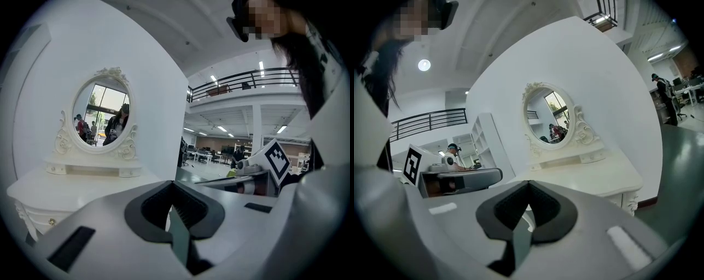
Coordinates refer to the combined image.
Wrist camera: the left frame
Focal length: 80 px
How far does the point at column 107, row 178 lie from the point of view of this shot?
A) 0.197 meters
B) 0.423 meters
B
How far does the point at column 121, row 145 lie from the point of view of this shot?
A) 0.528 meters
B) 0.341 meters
A
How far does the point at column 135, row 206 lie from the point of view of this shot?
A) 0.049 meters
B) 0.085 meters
A
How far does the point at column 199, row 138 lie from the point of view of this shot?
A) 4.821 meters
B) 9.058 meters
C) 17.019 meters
A
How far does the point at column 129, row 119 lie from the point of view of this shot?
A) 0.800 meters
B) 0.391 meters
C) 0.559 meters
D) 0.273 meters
C
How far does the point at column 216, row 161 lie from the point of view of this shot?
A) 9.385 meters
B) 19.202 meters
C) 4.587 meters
C
